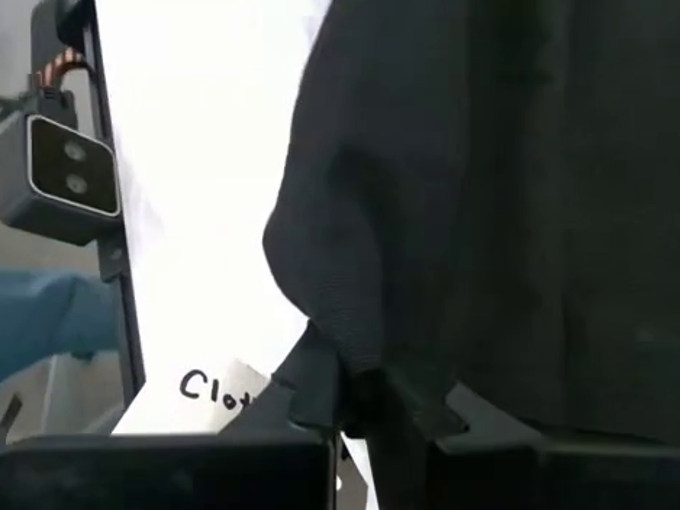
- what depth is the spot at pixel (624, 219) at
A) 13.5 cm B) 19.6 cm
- A
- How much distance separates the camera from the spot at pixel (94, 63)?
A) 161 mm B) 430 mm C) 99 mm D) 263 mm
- D
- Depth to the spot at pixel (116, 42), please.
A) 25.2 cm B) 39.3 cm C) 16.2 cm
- A
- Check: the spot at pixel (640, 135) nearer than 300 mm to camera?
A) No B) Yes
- B
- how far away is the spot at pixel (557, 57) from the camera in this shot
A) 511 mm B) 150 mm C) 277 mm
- B
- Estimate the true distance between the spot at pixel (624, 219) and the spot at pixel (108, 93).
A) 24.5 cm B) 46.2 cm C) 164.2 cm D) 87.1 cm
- A
